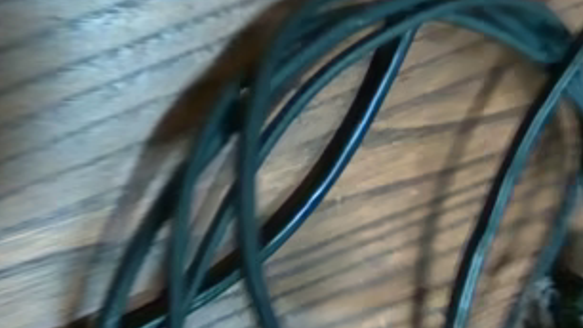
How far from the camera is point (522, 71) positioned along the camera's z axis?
0.164 metres

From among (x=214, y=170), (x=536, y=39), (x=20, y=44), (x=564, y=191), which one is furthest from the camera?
(x=564, y=191)

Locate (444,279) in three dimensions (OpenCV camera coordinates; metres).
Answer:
(0.039, 0.029, 0.165)

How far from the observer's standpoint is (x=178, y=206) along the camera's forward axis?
12.3 cm

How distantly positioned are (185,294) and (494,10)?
95 mm

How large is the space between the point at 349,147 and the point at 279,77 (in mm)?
26

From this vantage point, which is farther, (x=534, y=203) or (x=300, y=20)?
(x=534, y=203)

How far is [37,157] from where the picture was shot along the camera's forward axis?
0.111 meters

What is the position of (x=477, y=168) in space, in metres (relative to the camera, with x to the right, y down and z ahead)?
(0.047, 0.001, 0.163)

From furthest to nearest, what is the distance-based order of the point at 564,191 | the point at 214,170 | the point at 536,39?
the point at 564,191, the point at 536,39, the point at 214,170

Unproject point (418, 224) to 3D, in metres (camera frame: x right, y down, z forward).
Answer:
(0.031, 0.014, 0.157)

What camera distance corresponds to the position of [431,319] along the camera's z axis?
0.166 meters

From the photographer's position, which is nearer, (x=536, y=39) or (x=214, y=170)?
(x=214, y=170)

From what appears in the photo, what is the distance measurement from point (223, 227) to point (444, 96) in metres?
0.064

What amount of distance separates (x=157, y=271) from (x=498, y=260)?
9.4cm

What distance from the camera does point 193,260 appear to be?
0.130m

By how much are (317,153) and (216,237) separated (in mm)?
29

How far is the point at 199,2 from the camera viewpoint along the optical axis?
0.391 feet

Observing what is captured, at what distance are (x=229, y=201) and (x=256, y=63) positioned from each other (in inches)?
1.14

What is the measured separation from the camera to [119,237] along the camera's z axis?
0.122m

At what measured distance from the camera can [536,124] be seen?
6.58 inches

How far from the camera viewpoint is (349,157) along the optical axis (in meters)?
0.143

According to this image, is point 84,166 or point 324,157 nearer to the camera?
point 84,166
